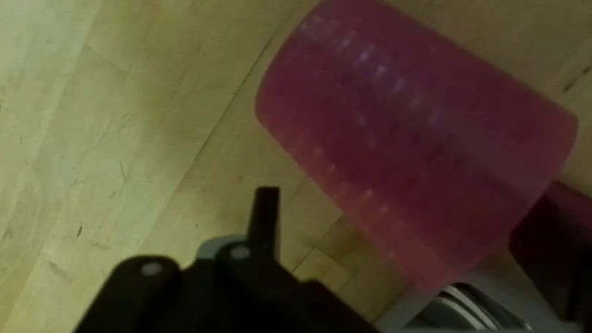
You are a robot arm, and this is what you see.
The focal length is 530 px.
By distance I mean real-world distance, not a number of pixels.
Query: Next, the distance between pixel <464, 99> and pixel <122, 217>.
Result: 19.5 centimetres
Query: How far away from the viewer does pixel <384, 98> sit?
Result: 14.9 centimetres
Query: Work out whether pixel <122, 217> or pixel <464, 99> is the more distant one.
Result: pixel <122, 217>
